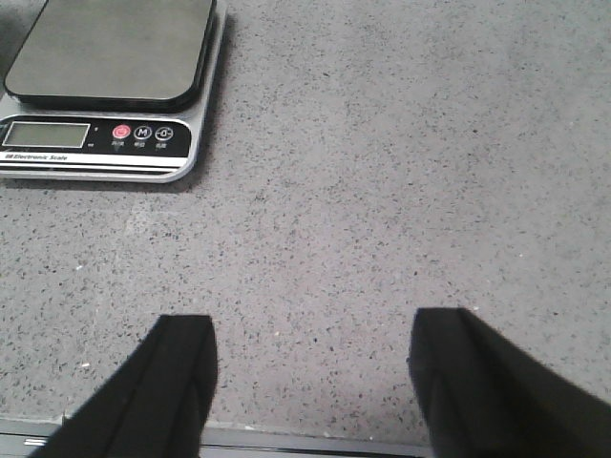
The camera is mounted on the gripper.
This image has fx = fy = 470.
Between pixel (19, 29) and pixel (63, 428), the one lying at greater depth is pixel (19, 29).
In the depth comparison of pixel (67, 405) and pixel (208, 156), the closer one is pixel (67, 405).
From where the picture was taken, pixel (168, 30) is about 14.3 inches away.
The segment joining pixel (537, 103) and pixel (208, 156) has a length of 10.1 inches.
